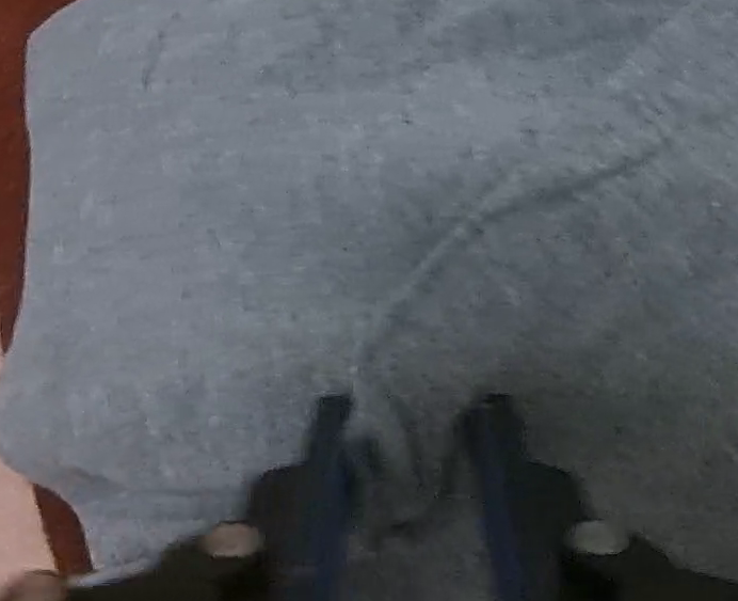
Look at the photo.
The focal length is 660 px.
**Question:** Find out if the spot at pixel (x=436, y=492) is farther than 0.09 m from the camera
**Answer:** yep

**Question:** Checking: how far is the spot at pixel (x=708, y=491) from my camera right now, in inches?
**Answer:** approximately 4.1 in

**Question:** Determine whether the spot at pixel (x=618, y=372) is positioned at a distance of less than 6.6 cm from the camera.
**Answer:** nope

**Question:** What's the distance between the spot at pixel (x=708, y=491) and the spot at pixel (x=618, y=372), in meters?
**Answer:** approximately 0.029 m

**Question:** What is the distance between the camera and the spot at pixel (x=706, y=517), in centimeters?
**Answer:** approximately 10.4 cm

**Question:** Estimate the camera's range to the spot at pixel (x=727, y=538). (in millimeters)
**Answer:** approximately 102 mm

